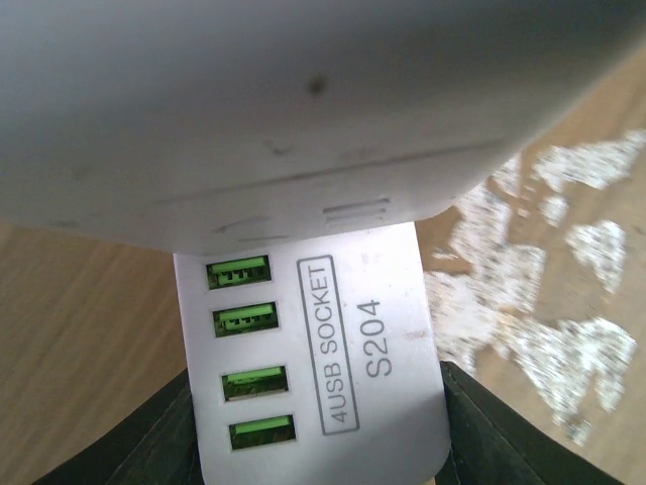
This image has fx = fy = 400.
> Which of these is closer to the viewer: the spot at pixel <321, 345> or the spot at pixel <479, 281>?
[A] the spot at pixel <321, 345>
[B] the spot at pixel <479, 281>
[A] the spot at pixel <321, 345>
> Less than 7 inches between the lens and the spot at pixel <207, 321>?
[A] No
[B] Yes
[B] Yes
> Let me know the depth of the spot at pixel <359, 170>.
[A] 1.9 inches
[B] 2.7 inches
[A] 1.9 inches
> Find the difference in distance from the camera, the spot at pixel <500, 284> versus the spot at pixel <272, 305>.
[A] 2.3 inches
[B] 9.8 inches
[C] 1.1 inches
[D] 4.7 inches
[C] 1.1 inches
